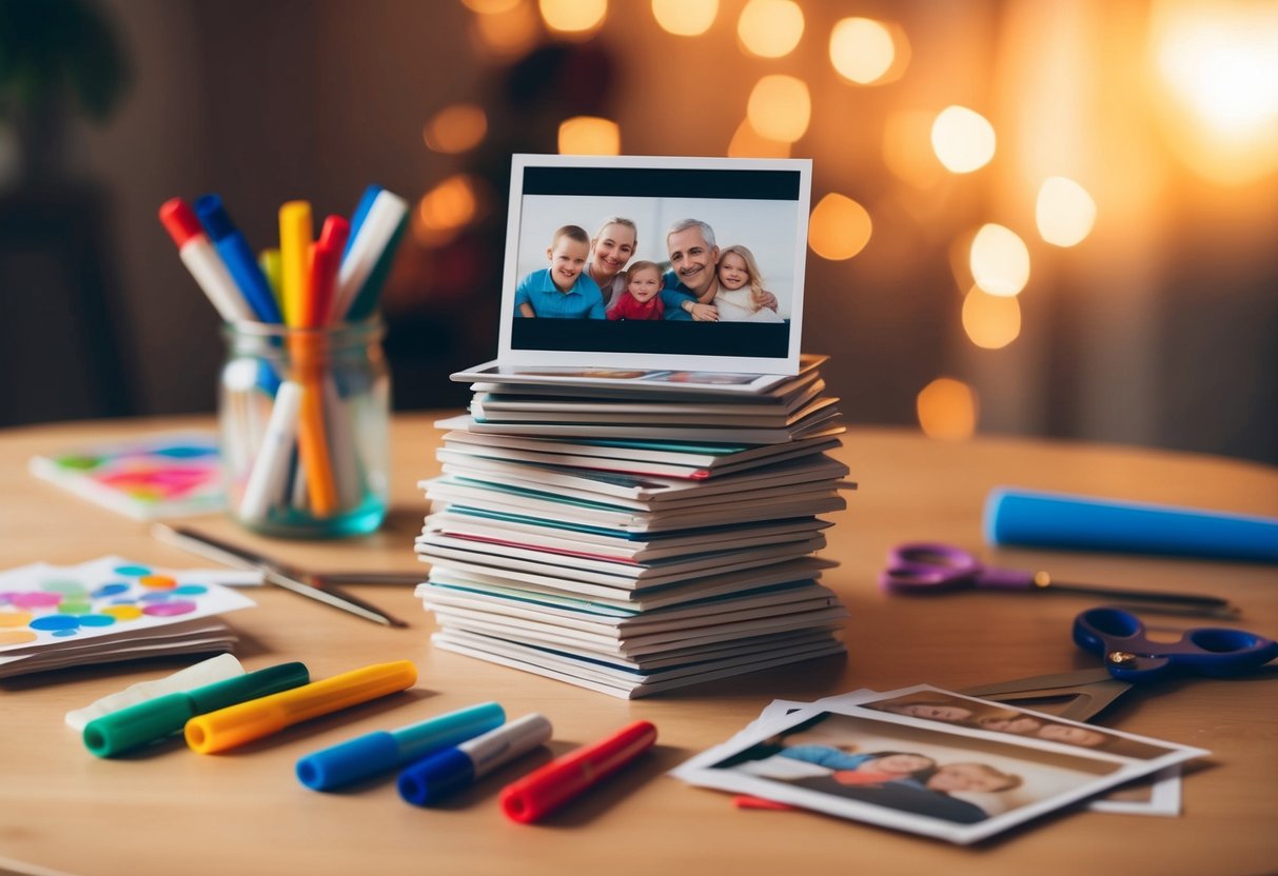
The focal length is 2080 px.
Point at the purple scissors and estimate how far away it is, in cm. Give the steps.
Pixel: (971, 572)
Edge pixels: (887, 564), (1235, 611)
Size in pixels = sqrt((1235 - 887)^2 + (611 - 564)^2) = 351 px
Physical size: about 14.3 cm
Distance from the camera = focal length * physical size / size in pixels = 2080 * 14.3 / 351 = 84.7 cm
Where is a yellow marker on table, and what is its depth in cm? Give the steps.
Pixel: (295, 707)
Edge pixels: (188, 739), (415, 668)
Size in pixels = sqrt((415 - 188)^2 + (739 - 668)^2) = 238 px
Physical size: about 7.7 cm
Distance from the camera = focal length * physical size / size in pixels = 2080 * 7.7 / 238 = 67.3 cm
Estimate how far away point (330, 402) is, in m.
0.887
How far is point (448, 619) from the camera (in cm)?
75.2
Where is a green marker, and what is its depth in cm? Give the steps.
Pixel: (184, 709)
Edge pixels: (84, 742), (305, 668)
Size in pixels = sqrt((305 - 84)^2 + (742 - 668)^2) = 233 px
Physical size: about 7.4 cm
Distance from the camera = focal length * physical size / size in pixels = 2080 * 7.4 / 233 = 66.1 cm
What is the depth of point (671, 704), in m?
0.701
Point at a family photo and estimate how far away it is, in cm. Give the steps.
Pixel: (917, 767)
Edge pixels: (683, 767), (1193, 755)
Size in pixels = sqrt((1193 - 683)^2 + (767 - 755)^2) = 510 px
Physical size: about 15.8 cm
Distance from the camera = focal length * physical size / size in pixels = 2080 * 15.8 / 510 = 64.4 cm
